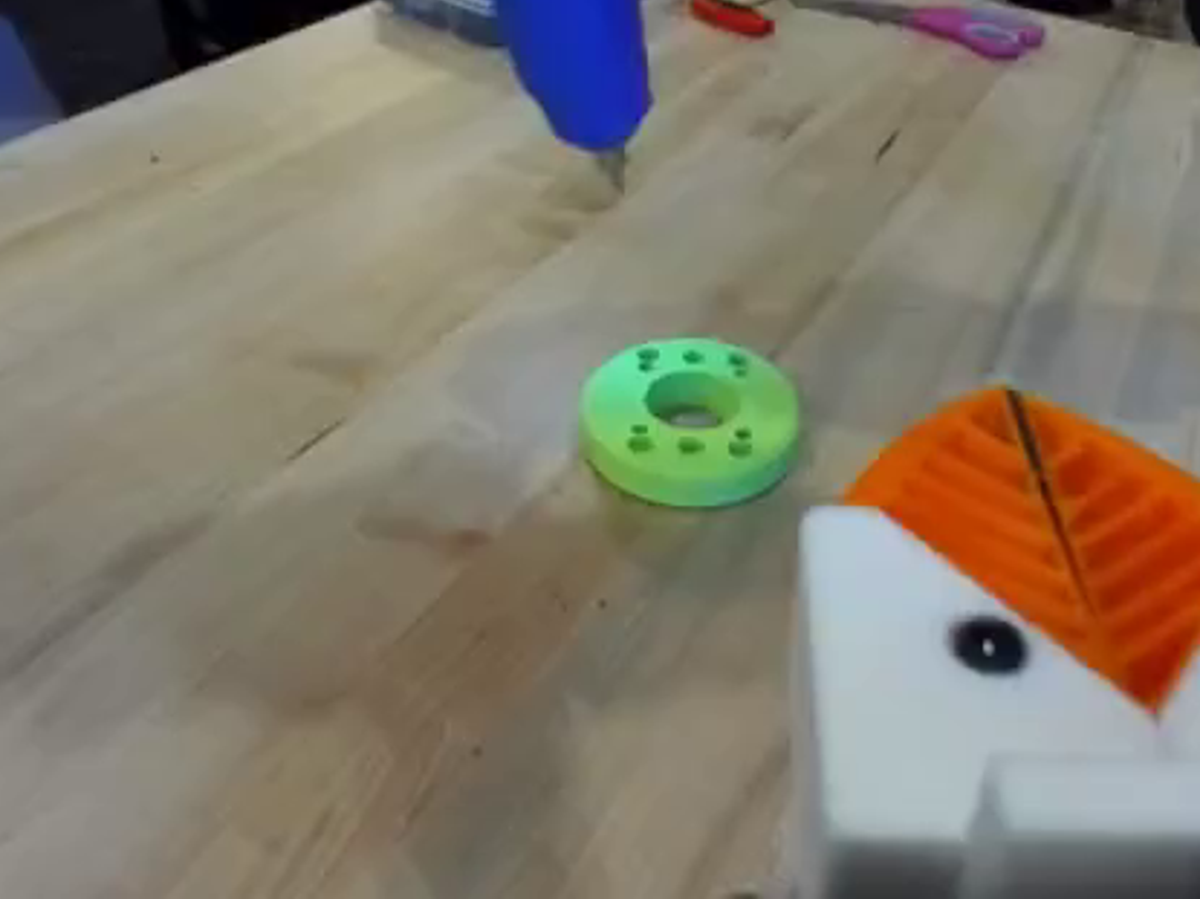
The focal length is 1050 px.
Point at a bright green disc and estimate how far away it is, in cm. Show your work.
Position in the image: (689, 403)
Opposite edges: (582, 423), (796, 423)
Span in pixels = 796 - 582 = 214 px
True span ≈ 8.4 cm
Distance = focal length × true span / span in pixels = 1050 × 8.4 / 214 = 41.2 cm
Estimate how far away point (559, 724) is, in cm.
32.4
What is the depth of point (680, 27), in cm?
81.3
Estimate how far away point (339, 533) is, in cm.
37.7
